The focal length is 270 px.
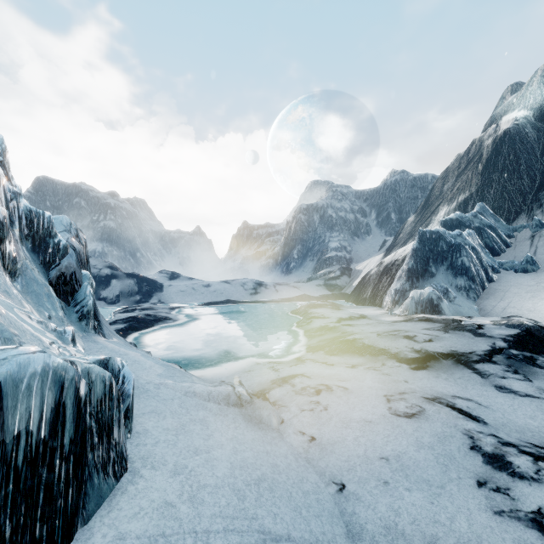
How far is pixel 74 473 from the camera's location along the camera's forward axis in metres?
2.14

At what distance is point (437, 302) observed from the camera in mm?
19703

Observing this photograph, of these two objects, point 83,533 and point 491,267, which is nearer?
point 83,533

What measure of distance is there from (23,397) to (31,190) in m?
97.4

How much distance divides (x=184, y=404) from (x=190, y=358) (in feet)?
24.7

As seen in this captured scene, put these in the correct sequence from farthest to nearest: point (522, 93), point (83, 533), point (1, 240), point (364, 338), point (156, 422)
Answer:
1. point (522, 93)
2. point (364, 338)
3. point (1, 240)
4. point (156, 422)
5. point (83, 533)

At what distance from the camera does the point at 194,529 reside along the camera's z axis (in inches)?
104

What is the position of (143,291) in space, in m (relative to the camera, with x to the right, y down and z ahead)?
(-16.33, 2.43, 34.50)

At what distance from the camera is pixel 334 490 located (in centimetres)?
396

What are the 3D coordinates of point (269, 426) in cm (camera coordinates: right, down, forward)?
(-4, 314, 554)

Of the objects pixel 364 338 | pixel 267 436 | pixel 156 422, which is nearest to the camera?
pixel 156 422

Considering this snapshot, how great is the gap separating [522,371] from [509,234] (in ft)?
92.5

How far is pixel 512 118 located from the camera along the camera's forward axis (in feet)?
130

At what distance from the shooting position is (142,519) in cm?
255

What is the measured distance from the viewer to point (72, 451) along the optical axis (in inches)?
83.4

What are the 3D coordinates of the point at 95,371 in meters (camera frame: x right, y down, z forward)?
(-1.74, 0.98, 2.69)

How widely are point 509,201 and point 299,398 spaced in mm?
39189

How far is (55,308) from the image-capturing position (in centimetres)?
726

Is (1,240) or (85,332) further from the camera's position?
(85,332)

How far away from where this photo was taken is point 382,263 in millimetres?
31906

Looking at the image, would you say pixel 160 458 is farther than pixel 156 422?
No

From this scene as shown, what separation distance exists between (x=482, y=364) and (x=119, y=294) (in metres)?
35.0

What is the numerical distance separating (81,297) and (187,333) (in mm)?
10403
